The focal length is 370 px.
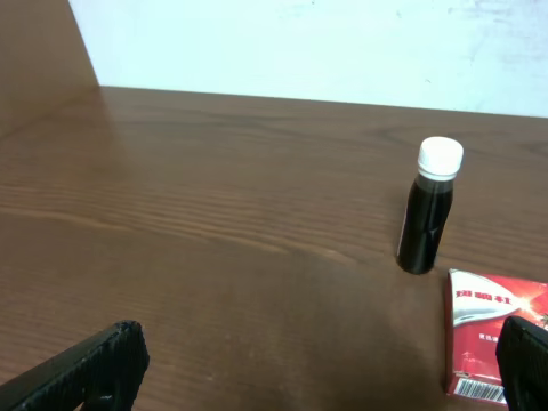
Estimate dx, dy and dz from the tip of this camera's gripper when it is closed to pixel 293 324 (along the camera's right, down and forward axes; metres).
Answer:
(0.006, 0.056, 0.184)

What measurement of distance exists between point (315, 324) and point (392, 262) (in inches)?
3.66

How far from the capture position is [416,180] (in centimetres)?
26.4

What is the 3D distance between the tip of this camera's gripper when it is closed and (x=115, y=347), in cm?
4.5

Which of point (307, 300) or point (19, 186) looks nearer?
point (307, 300)

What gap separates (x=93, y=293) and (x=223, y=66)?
16.94 inches

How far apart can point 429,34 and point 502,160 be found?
0.203 meters

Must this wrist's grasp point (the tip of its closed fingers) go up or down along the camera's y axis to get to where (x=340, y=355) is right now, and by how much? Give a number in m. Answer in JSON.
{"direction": "down", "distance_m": 0.071}

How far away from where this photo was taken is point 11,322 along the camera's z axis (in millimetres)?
305

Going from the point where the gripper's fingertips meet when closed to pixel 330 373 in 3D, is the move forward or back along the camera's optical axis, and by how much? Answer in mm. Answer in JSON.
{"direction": "forward", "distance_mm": 150}

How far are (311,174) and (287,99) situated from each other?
22.5 cm

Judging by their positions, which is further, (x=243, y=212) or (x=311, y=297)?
(x=243, y=212)

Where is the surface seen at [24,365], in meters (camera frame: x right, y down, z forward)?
(-0.171, 0.111, 0.274)

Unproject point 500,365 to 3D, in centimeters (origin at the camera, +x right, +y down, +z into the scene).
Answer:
(5.8, 4.1, 8.9)

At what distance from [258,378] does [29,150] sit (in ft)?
1.534

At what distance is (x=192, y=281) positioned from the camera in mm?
322

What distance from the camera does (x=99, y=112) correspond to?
0.621m

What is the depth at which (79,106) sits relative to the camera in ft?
2.123

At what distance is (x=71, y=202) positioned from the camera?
426mm

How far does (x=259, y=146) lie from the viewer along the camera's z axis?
498mm

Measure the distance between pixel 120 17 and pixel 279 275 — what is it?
54.1 centimetres

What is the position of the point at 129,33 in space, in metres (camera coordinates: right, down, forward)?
(-0.238, -0.285, 0.641)

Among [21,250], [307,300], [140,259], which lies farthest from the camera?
[21,250]

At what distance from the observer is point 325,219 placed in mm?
369

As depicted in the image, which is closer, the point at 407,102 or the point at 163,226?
the point at 163,226

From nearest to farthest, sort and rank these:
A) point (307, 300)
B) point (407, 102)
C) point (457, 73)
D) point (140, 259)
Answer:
1. point (307, 300)
2. point (140, 259)
3. point (457, 73)
4. point (407, 102)

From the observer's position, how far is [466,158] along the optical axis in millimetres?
438
